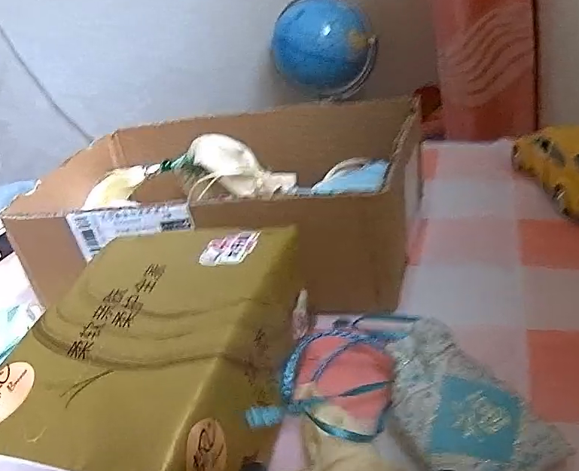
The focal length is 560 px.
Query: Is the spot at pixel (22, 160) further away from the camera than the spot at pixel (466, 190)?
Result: Yes.
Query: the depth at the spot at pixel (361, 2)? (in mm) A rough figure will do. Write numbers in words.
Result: One thousand one hundred sixty-two millimetres.
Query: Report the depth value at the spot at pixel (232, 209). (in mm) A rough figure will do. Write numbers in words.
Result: Two hundred fifty-one millimetres.
